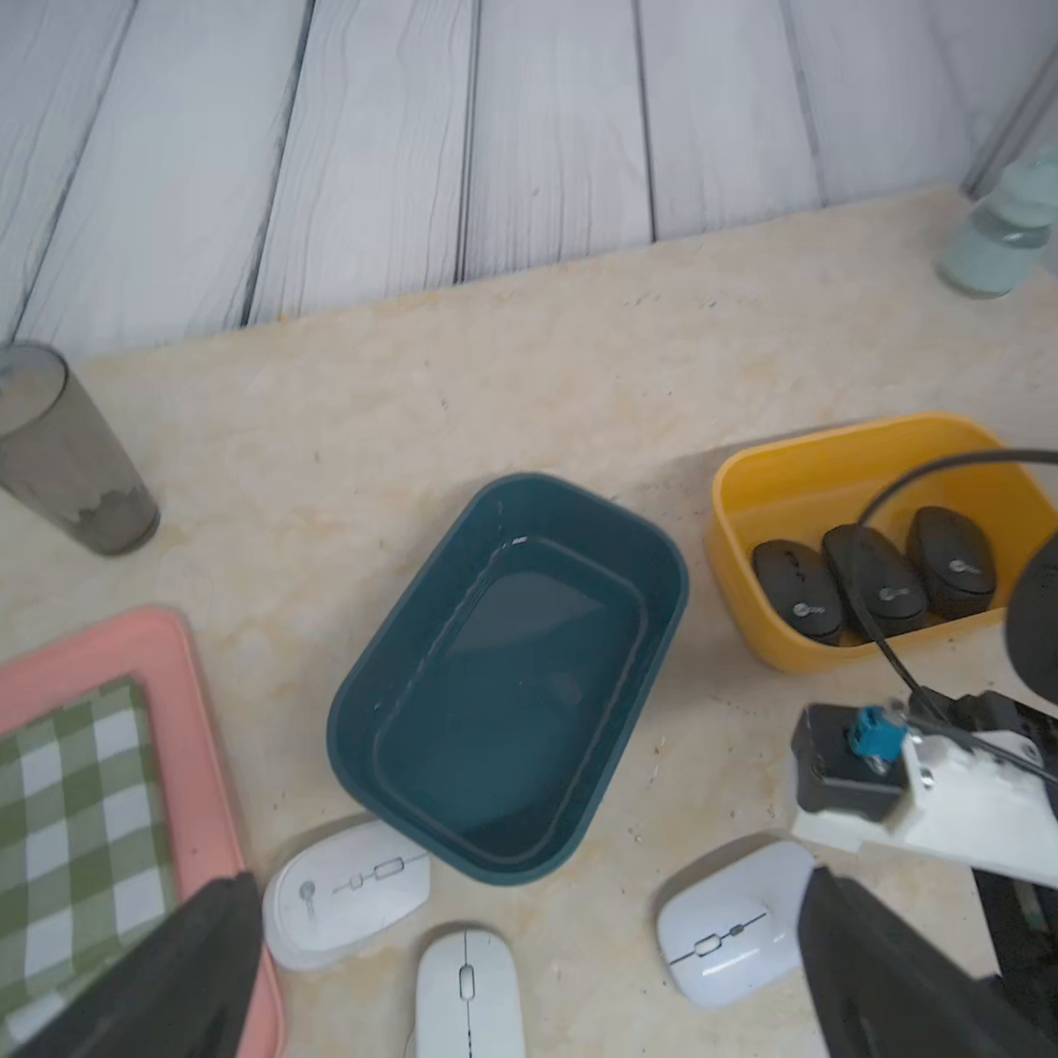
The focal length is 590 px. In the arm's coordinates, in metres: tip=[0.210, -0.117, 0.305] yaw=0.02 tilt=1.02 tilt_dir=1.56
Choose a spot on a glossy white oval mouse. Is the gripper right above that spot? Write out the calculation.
Glossy white oval mouse: pixel (465, 982)
Going straight down, the gripper lands at: (488, 926)
Gap right in the picture: about -0.012 m
Gap up in the picture: about -0.025 m
Picture right, in the arm's axes = (cos(yaw), sin(yaw)) = (cos(0.02), sin(0.02)) = (1.000, 0.020)
Picture up, in the arm's axes = (-sin(yaw), cos(yaw)) = (-0.020, 1.000)
Move = gap right * picture right + gap up * picture up = -0.012 * (1.000, 0.020) + (-0.025) * (-0.020, 1.000) = (-0.011, -0.025) m
Target = tip + move = (0.210, -0.117) + (-0.011, -0.025) = (0.199, -0.142) m
Distance to move = sqrt((-0.011)^2 + (-0.025)^2) = 0.027 m
Lined up (within 0.02 m)? 0.027 >= 0.02, so no
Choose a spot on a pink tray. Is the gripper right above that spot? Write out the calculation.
Pink tray: pixel (141, 644)
Going straight down, the gripper lands at: (488, 926)
Gap right in the picture: about -0.251 m
Gap up in the picture: about 0.163 m
Picture right, in the arm's axes = (cos(yaw), sin(yaw)) = (cos(0.02), sin(0.02)) = (1.000, 0.020)
Picture up, in the arm's axes = (-sin(yaw), cos(yaw)) = (-0.020, 1.000)
Move = gap right * picture right + gap up * picture up = -0.251 * (1.000, 0.020) + 0.163 * (-0.020, 1.000) = (-0.254, 0.158) m
Target = tip + move = (0.210, -0.117) + (-0.254, 0.158) = (-0.044, 0.041) m
Distance to move = sqrt((-0.254)^2 + 0.158^2) = 0.299 m
Lined up (within 0.02 m)? 0.299 >= 0.02, so no
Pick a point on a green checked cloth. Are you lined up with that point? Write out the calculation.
Green checked cloth: pixel (6, 879)
Going straight down, the gripper lands at: (488, 926)
Gap right in the picture: about -0.276 m
Gap up in the picture: about 0.023 m
Picture right, in the arm's axes = (cos(yaw), sin(yaw)) = (cos(0.02), sin(0.02)) = (1.000, 0.020)
Picture up, in the arm's axes = (-sin(yaw), cos(yaw)) = (-0.020, 1.000)
Move = gap right * picture right + gap up * picture up = -0.276 * (1.000, 0.020) + 0.023 * (-0.020, 1.000) = (-0.276, 0.017) m
Target = tip + move = (0.210, -0.117) + (-0.276, 0.017) = (-0.066, -0.100) m
Distance to move = sqrt((-0.276)^2 + 0.017^2) = 0.277 m
Lined up (within 0.02 m)? 0.277 >= 0.02, so no
